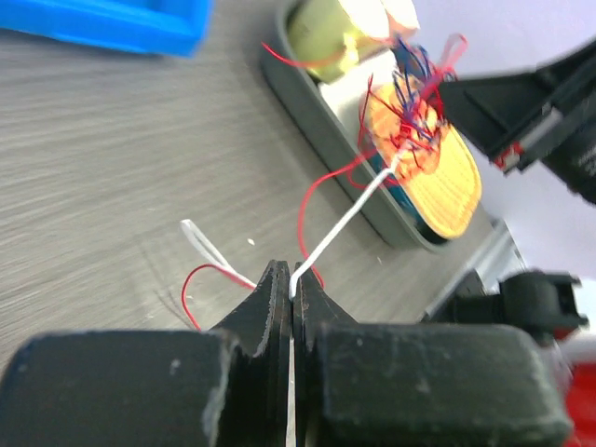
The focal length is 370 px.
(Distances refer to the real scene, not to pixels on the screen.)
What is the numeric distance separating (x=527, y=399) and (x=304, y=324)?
5.8 cm

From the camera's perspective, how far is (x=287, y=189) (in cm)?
39.8

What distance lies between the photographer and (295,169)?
0.414 metres

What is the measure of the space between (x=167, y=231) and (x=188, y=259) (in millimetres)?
29

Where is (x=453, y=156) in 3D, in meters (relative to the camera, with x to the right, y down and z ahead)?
(0.219, -0.098, 0.518)

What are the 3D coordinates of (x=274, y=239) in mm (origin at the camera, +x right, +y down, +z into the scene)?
(-25, 14, 368)

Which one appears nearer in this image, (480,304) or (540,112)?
(540,112)

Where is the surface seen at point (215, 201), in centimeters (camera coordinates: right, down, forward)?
(-7.7, -2.2, 33.8)

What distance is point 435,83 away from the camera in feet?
0.941

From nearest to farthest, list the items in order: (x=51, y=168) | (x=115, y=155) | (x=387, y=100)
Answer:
(x=51, y=168), (x=115, y=155), (x=387, y=100)

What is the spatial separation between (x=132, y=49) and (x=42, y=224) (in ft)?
0.525

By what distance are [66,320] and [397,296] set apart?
35.9 cm

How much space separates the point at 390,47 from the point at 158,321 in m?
0.489

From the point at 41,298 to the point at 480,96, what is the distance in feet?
1.108

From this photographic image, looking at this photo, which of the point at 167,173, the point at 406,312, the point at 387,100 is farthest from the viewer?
the point at 406,312

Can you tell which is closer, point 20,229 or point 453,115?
point 20,229

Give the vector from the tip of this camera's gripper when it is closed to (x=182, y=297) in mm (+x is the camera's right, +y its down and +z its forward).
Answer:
(-91, 40, 145)

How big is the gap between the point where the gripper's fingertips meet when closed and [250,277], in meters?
0.196

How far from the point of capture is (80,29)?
0.266m

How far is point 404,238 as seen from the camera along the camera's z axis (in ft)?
1.442

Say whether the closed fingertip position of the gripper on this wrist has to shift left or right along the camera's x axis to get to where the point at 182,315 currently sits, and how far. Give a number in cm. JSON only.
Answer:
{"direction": "left", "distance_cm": 9.0}

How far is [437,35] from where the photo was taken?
0.683m

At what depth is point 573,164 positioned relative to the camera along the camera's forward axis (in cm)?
24.6

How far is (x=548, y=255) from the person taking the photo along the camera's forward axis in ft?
2.330

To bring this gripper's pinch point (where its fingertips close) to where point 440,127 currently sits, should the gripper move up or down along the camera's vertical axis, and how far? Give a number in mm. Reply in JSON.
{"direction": "up", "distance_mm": 99}

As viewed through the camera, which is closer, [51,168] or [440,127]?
[51,168]

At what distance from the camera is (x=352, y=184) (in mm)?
432
